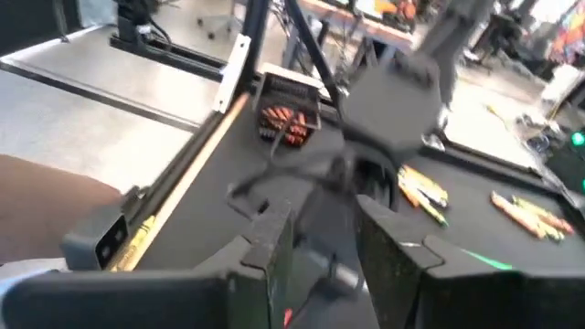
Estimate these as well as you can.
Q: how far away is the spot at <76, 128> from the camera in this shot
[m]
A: ~1.500 metres.
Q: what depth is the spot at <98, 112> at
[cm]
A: ~163.8 centimetres.
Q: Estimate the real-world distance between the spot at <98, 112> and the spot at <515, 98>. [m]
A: ~4.939 metres.
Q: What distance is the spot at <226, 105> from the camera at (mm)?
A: ~529 millimetres.
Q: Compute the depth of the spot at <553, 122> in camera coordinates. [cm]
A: ~331.7 centimetres.
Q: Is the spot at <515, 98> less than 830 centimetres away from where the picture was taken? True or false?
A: True.
